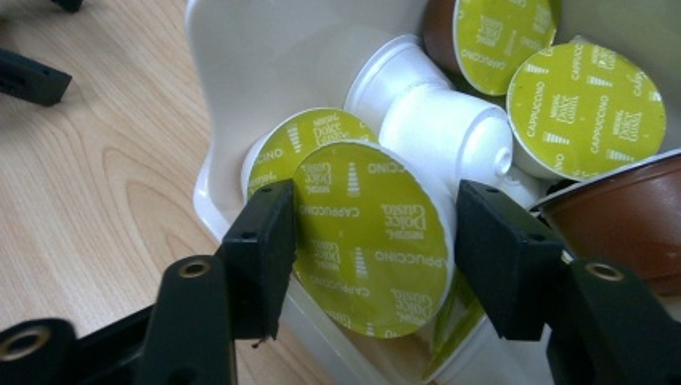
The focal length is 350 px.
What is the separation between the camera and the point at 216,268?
6.4 cm

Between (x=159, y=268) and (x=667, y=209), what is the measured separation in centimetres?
18.1

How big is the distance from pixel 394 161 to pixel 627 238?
6.8cm

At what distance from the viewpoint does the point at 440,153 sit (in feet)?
0.371

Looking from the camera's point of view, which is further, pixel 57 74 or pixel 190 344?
pixel 57 74

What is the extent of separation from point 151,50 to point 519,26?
0.731ft

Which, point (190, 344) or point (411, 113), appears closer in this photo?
point (190, 344)

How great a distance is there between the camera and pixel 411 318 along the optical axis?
8.9 cm

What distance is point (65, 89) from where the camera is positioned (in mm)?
197

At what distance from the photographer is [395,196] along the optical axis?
84 mm

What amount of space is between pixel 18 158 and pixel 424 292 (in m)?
0.219

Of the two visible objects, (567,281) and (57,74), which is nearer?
(567,281)

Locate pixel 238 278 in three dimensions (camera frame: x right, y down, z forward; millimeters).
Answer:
(-20, 17, 68)

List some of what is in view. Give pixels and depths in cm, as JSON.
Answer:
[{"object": "brown capsule", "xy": [627, 220], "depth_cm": 9.2}, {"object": "coffee capsule", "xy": [370, 235], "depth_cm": 9.1}, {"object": "white capsule", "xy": [434, 121], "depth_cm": 11.7}]

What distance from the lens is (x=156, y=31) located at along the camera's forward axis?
9.62 inches

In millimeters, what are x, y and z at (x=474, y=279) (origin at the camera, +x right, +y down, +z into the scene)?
(31, 20, 80)

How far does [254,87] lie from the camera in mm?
110

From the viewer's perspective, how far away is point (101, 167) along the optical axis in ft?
0.603
